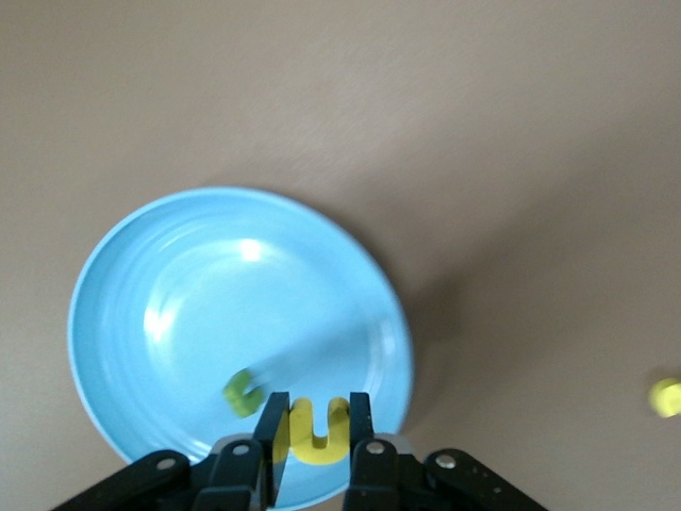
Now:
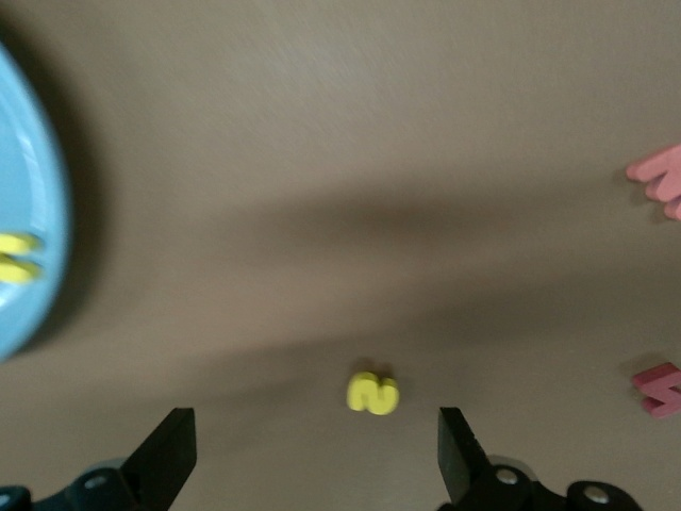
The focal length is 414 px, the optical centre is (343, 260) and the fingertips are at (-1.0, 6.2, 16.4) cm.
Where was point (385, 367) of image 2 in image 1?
[679, 369]
